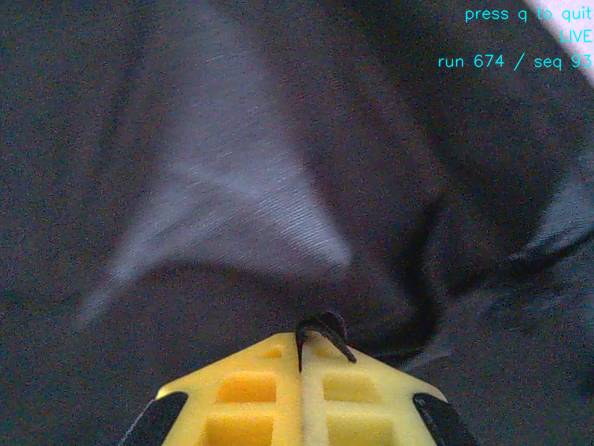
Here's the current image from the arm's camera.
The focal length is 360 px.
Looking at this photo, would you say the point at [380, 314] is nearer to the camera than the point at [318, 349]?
No
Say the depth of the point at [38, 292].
Somewhere near 14.6 cm.
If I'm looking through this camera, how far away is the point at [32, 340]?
Approximately 14.5 cm.
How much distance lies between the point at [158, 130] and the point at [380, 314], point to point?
11.2 cm
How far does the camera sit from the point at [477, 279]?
Around 13.5 cm.
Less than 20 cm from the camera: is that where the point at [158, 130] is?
Yes
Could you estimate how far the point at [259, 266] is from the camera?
I'd estimate 13.9 cm.
